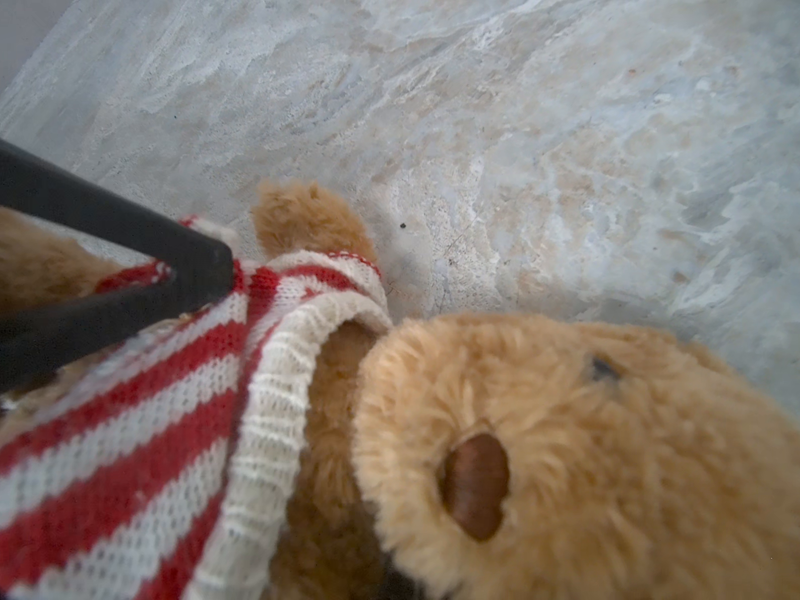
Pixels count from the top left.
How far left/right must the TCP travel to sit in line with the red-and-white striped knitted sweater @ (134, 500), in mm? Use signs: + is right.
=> -52
